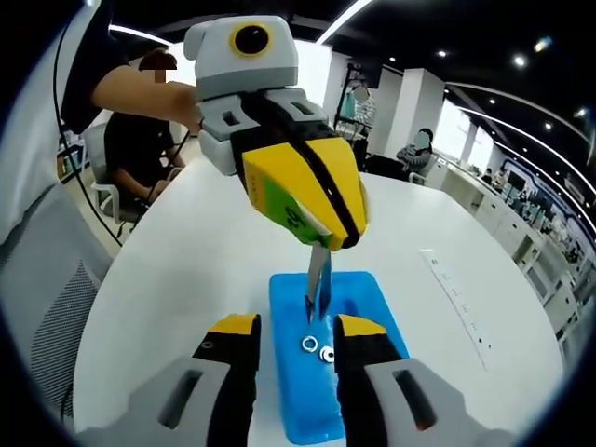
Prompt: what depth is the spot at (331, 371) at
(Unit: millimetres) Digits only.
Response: 162

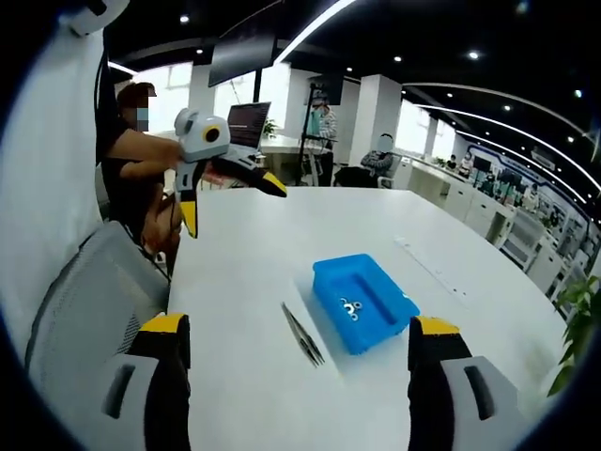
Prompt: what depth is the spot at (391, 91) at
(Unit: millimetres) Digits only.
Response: 3205

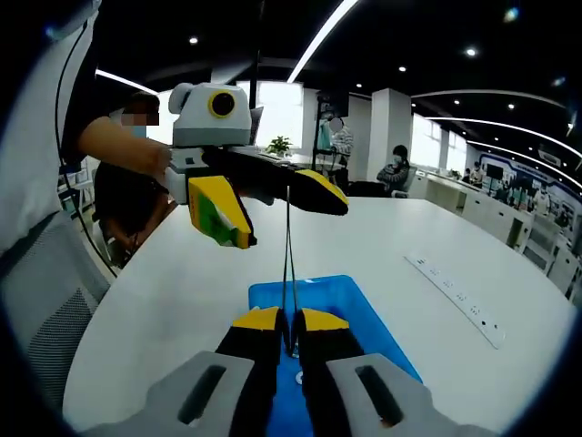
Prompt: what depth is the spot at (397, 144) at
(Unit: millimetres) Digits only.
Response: 3438

